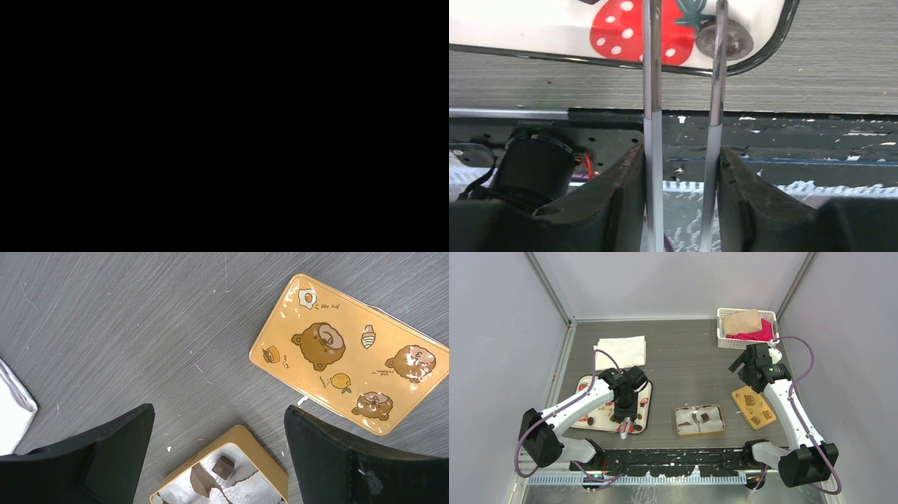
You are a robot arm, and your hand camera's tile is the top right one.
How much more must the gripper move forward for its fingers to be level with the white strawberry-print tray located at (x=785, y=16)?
It's 8.6 cm.

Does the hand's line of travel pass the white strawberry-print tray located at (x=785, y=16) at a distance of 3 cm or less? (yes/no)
no

